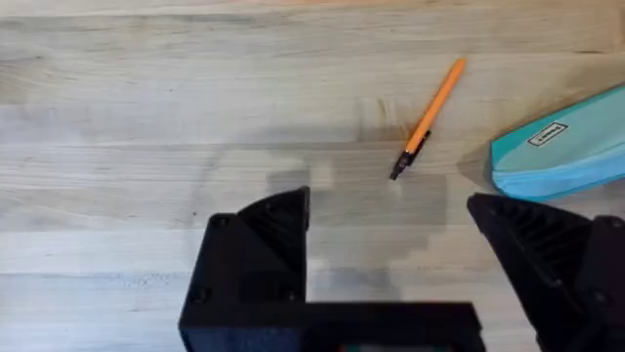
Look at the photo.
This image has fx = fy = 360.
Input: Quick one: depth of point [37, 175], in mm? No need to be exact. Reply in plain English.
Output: Its depth is about 385 mm.
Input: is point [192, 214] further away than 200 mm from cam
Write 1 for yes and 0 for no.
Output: 1
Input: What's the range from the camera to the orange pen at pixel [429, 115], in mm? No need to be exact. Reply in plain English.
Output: Close to 373 mm.
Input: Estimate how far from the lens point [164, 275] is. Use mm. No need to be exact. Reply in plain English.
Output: The camera is 384 mm from point [164, 275].
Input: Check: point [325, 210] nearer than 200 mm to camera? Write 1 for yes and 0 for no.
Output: 0
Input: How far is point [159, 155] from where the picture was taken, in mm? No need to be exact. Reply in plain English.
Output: Close to 385 mm.
